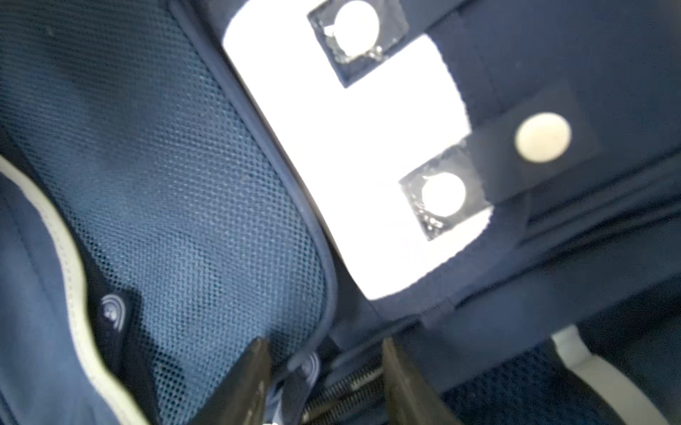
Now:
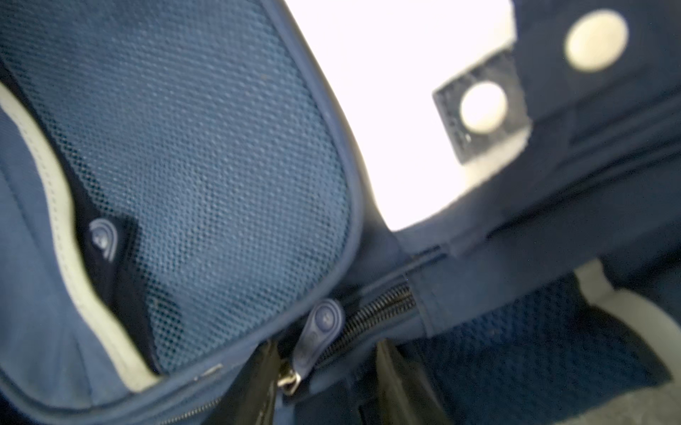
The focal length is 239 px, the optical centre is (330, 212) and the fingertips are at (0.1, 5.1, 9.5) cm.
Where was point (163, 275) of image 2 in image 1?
[165, 341]
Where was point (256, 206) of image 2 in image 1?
[246, 281]
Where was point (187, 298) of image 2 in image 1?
[187, 360]
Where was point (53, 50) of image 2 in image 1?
[69, 149]
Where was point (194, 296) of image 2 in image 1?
[194, 359]
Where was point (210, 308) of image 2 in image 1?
[208, 370]
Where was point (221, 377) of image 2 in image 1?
out of view
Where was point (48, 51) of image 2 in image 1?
[65, 150]
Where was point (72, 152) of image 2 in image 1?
[85, 233]
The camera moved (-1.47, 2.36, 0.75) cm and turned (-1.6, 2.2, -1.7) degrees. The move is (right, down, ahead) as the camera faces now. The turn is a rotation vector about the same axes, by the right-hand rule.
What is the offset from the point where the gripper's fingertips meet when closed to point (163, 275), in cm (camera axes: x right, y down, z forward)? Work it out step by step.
Match in image 1: (165, 341)
Lens distortion: small, but non-square pixels can throw off triangulation
Estimated depth: about 8.9 cm
Right of the camera = (x - centre x) * depth / focal length = (163 - 330) * 8.9 / 239 = -6.2 cm
Down from the camera = (y - centre y) * depth / focal length = (275 - 212) * 8.9 / 239 = 2.3 cm
Offset = (right, down, depth) - fingertips = (-6.2, 2.3, 8.9) - (0.1, 5.1, 9.5) = (-6.3, -2.8, -0.6) cm
Would closing now pinch that exact spot? no
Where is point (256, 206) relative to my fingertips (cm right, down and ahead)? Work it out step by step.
Match in image 1: (246, 281)
Lens distortion: small, but non-square pixels can throw off triangulation
Estimated depth: about 8.0 cm
Right of the camera = (x - centre x) * depth / focal length = (256 - 330) * 8.0 / 239 = -2.5 cm
Down from the camera = (y - centre y) * depth / focal length = (206 - 212) * 8.0 / 239 = -0.2 cm
Offset = (right, down, depth) - fingertips = (-2.5, -0.2, 8.0) - (0.1, 5.1, 9.5) = (-2.6, -5.3, -1.5) cm
Would closing now pinch that exact spot? no
